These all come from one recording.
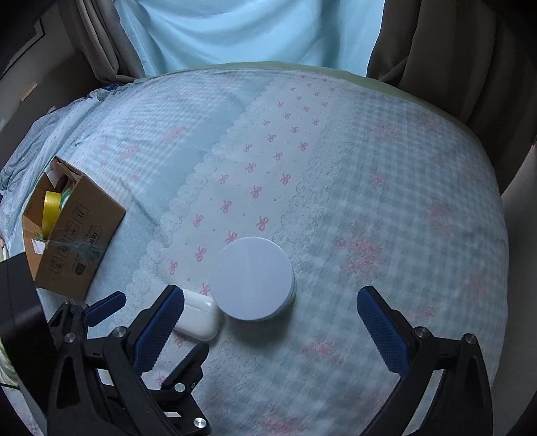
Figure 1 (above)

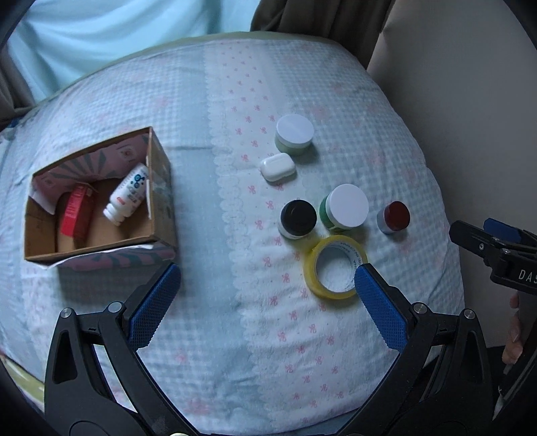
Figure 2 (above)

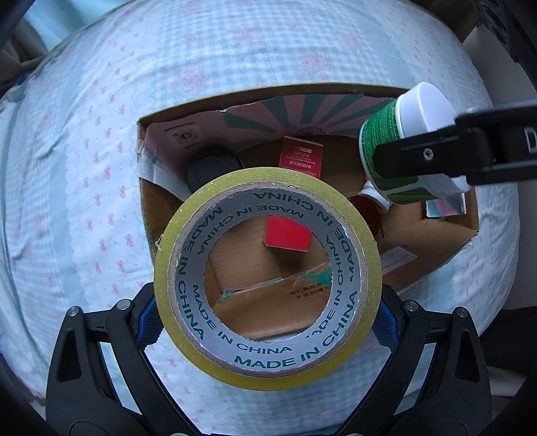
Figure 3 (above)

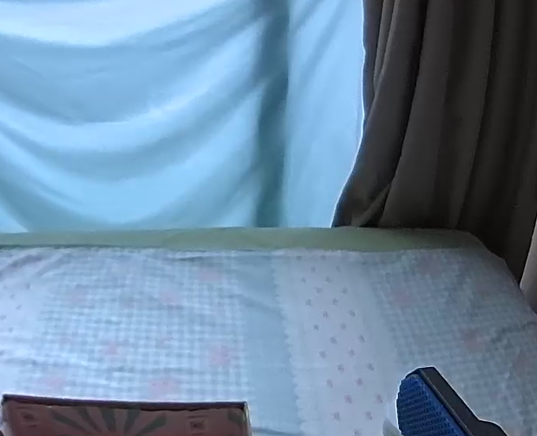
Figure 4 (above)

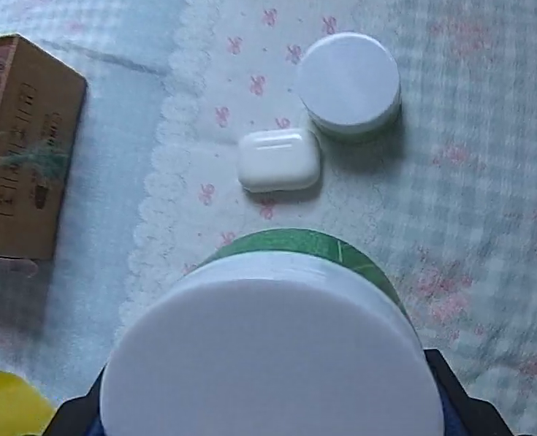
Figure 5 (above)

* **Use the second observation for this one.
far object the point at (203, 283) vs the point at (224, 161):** the point at (224, 161)
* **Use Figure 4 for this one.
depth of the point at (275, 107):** 115.1 centimeters
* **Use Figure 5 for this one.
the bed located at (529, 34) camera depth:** 28.9 centimeters
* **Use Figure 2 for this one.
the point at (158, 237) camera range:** 21.7 centimeters
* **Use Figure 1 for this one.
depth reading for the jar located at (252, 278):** 15.5 centimeters
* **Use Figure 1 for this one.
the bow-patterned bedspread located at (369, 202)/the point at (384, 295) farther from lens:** the bow-patterned bedspread located at (369, 202)
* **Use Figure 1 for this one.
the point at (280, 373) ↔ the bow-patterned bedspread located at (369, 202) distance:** 19.9 centimeters
